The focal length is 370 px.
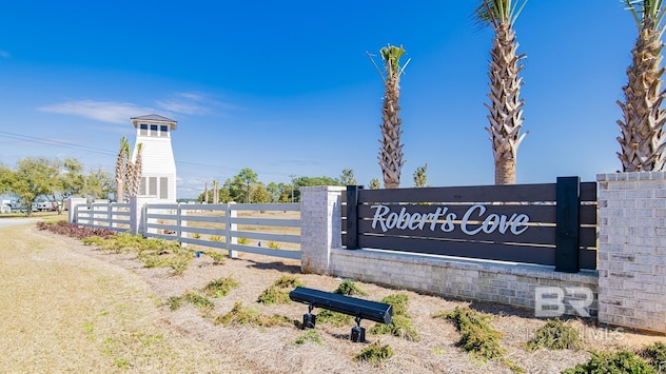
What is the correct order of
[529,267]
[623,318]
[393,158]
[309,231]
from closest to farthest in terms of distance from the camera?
[623,318] → [529,267] → [309,231] → [393,158]

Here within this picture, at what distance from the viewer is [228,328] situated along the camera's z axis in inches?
169

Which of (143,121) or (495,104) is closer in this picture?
(495,104)

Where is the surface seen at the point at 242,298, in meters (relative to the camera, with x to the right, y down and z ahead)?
(-1.37, 1.70, 5.64)

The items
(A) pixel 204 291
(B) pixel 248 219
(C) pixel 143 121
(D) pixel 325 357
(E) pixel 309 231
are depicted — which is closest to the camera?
(D) pixel 325 357

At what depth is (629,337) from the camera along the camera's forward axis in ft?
12.7

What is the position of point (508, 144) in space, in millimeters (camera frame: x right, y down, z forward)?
(3918, -940, 8256)

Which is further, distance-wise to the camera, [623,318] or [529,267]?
[529,267]

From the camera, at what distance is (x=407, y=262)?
6.00 meters

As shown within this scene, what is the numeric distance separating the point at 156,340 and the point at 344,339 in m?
2.03

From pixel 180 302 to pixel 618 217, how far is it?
565 cm

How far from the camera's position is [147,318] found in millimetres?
4776

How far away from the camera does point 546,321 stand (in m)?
4.35

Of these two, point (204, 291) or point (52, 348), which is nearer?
point (52, 348)

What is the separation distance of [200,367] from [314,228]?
4.20 meters

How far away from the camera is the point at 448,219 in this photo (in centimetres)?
577

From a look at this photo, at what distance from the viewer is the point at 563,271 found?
465cm

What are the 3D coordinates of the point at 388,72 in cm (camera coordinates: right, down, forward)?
(176, -364, 1172)

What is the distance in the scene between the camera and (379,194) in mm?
6691

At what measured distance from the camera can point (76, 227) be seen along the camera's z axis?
706 inches

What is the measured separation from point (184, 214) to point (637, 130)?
1166cm

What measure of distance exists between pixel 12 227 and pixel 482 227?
25684 millimetres

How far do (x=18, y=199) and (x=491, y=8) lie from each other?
180 feet
